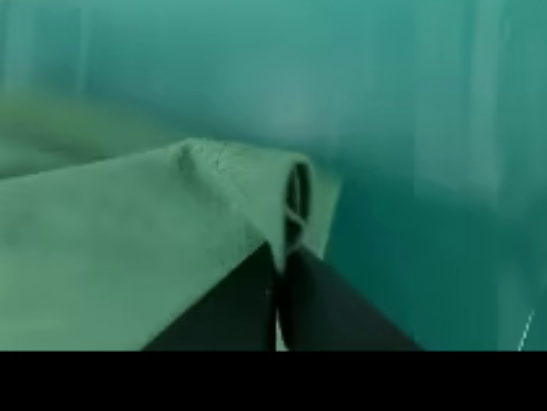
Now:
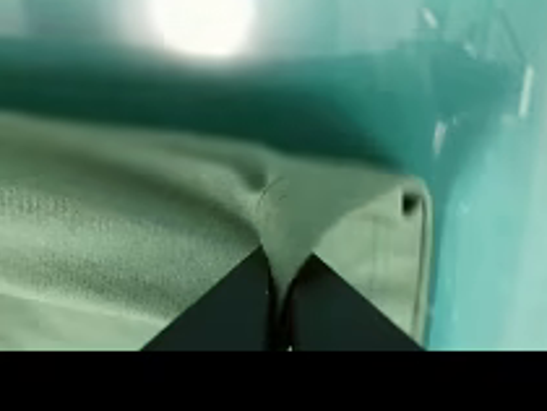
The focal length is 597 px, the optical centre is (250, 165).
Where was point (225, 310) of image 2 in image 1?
on the gripper
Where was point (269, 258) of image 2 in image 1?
on the gripper
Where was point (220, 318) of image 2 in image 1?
on the gripper
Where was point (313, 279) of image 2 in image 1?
on the gripper
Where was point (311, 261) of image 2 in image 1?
on the gripper
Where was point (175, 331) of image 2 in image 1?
on the gripper
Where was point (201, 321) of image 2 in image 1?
on the gripper
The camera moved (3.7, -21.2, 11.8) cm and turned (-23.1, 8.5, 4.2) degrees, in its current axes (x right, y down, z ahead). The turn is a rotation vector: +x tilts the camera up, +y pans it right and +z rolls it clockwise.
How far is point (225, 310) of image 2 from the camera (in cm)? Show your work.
Same point in image 1: it moves with the camera, so can't triangulate
Depth ~ 12.1 cm
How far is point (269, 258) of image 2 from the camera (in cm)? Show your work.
Same point in image 1: it moves with the camera, so can't triangulate
Depth ~ 15.1 cm
